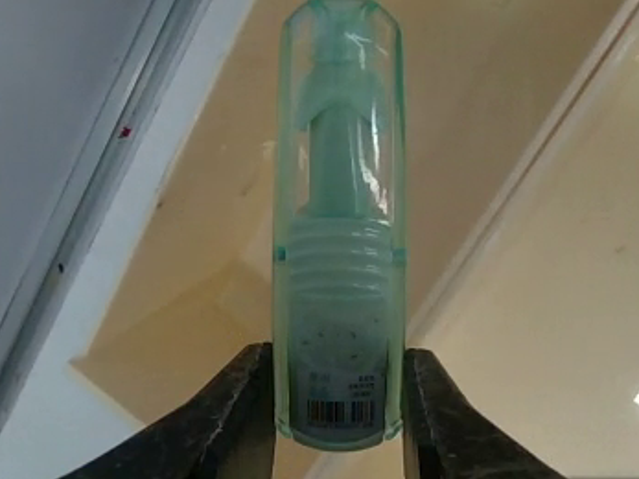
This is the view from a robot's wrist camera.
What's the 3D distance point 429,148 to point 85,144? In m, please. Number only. 0.165
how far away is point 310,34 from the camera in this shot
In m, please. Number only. 0.133
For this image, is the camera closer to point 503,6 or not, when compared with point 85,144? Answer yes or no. Yes
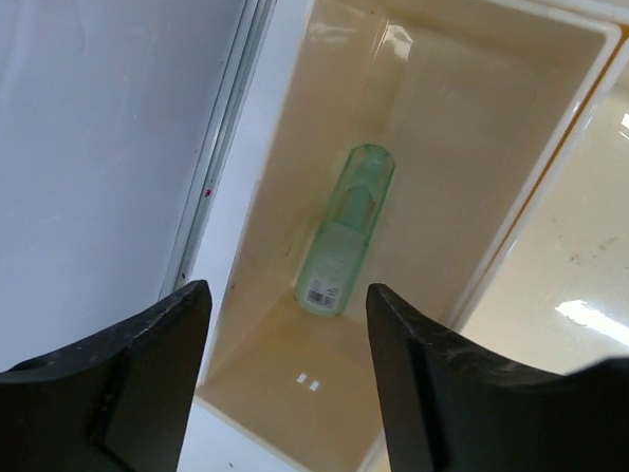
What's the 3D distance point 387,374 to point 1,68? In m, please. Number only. 0.177
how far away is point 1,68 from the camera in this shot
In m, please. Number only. 0.153
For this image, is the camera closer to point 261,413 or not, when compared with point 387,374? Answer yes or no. No
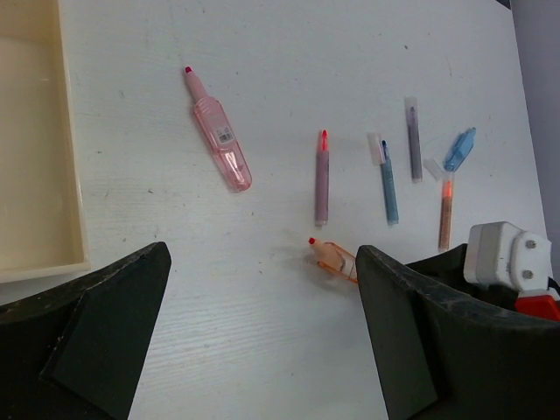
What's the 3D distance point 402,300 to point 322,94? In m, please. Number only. 0.337
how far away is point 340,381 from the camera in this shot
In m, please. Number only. 0.359
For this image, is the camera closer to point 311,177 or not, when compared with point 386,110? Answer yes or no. Yes
